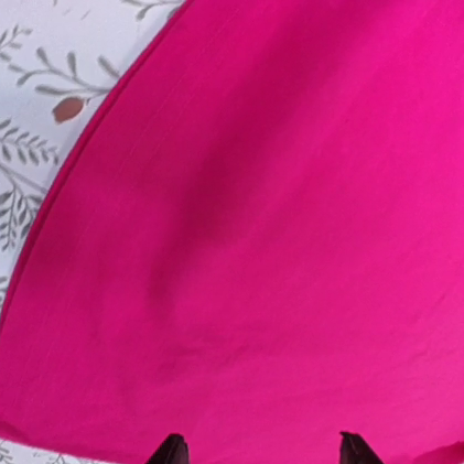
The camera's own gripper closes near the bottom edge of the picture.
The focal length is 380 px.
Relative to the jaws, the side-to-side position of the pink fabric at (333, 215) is 2.8 centimetres right.
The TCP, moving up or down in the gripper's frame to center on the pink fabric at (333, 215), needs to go 3.8 centimetres up.
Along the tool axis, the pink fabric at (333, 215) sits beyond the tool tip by 8.2 centimetres.
